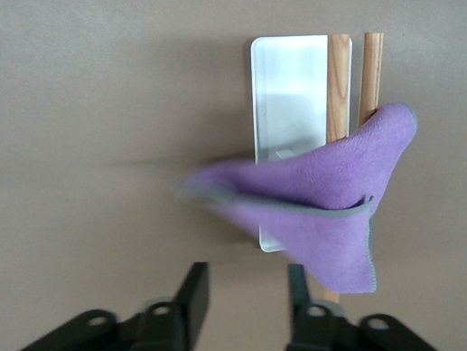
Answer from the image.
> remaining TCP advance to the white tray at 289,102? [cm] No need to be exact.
The white tray at 289,102 is 21 cm ahead.
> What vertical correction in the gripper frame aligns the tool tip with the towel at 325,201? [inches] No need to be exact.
You'd move 1 in up.
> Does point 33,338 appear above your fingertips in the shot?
No.
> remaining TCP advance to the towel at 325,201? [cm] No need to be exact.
The towel at 325,201 is 10 cm ahead.
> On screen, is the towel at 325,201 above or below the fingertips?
The towel at 325,201 appears above the fingertips in the picture.
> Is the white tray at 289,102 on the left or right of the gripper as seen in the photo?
I'd say right.
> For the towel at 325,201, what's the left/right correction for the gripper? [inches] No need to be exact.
My estimate is 2 in right.
